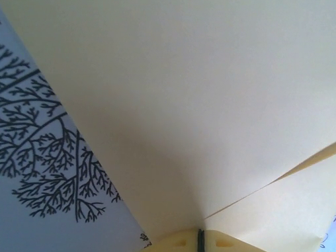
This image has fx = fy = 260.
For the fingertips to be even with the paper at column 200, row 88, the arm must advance 0.005 meters.
